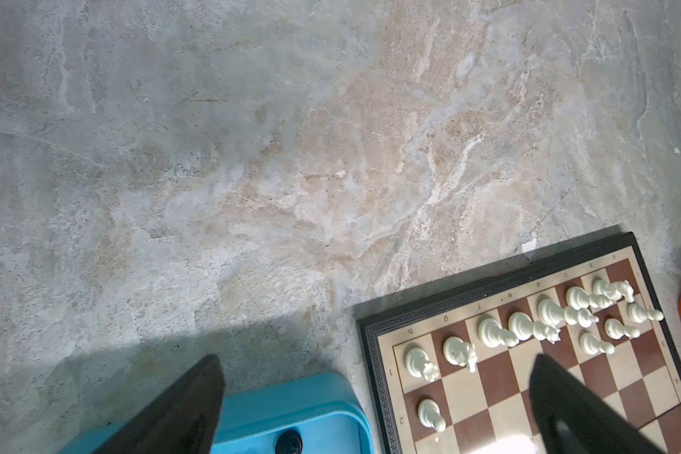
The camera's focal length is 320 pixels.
If x were measured leftward from the right edge, which of the board at (x=636, y=377) and the image centre would have the higher x, the centre or the object? the centre
Would pulling the board at (x=636, y=377) to the right bring it closer to the centre of the photo? no
